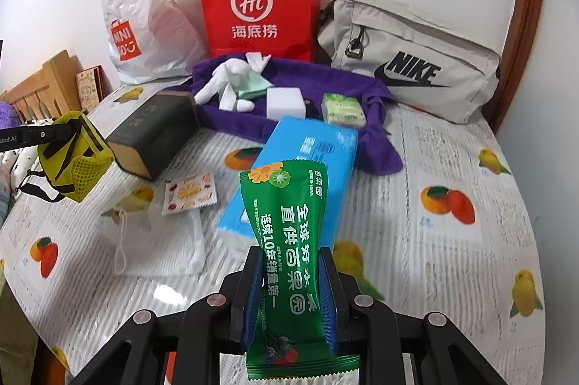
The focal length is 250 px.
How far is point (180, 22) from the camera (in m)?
0.395
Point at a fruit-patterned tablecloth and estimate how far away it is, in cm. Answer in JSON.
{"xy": [444, 259], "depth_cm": 21.5}
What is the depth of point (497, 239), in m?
0.223
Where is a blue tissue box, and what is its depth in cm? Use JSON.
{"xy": [321, 149], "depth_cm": 22.7}
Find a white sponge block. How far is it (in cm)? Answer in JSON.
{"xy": [285, 102], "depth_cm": 31.3}
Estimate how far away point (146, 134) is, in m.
0.250
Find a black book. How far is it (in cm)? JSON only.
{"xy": [154, 134], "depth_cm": 25.9}
